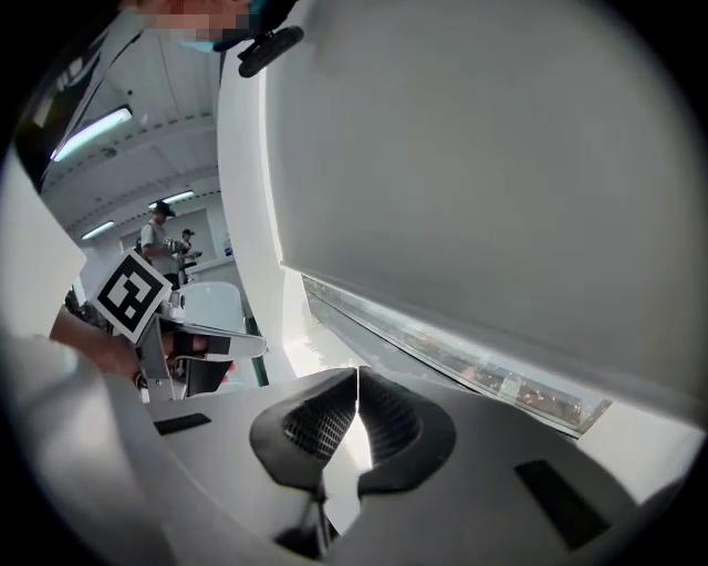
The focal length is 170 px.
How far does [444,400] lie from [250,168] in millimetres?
686

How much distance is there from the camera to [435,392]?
69 mm

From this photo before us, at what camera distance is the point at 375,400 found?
8.3 cm

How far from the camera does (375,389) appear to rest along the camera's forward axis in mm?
84

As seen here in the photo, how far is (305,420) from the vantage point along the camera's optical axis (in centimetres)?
6.3

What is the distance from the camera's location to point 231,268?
128.8cm

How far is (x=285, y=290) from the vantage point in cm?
60.8

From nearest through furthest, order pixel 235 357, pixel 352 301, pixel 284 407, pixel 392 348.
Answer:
pixel 284 407 < pixel 235 357 < pixel 392 348 < pixel 352 301

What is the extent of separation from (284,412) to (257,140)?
707mm

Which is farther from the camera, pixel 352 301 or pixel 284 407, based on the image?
pixel 352 301

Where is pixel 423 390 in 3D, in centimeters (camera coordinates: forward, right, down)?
(7.2, 3.4, 5.3)

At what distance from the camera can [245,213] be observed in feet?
1.532

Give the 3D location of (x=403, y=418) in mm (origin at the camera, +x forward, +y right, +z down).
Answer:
(63, 22, 62)

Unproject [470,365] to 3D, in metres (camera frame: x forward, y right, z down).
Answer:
(0.340, 0.283, 0.199)

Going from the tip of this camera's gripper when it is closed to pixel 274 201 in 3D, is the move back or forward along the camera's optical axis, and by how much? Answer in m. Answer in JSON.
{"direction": "forward", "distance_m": 0.380}

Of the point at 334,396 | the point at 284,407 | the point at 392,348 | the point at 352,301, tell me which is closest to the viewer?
the point at 284,407

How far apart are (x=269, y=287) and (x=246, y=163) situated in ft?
1.445

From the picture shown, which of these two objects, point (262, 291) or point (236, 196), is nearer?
point (236, 196)

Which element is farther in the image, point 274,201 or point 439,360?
point 274,201

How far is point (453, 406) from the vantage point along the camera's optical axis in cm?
5.7

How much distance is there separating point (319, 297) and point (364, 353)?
0.524 metres

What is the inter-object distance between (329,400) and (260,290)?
1.917ft

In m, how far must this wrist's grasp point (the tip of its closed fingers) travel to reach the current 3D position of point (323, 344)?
0.548

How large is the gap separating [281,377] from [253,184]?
63.9 cm

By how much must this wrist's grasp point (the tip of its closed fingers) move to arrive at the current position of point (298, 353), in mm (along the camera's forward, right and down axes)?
(476, -206, 205)

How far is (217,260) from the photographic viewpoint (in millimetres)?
1194

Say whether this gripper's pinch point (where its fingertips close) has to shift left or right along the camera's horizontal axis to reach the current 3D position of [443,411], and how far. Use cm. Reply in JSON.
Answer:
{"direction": "right", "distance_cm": 4.3}
